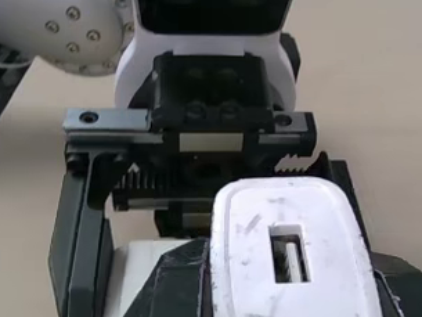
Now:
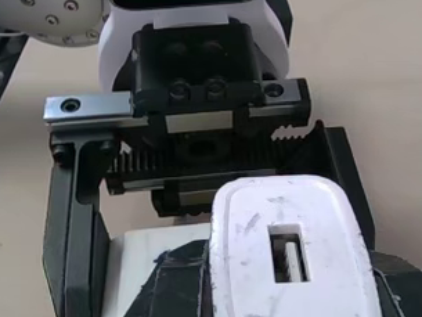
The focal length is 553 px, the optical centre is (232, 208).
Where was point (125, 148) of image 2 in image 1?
[133, 167]
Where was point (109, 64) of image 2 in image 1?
[128, 84]
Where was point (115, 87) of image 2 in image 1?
[132, 105]
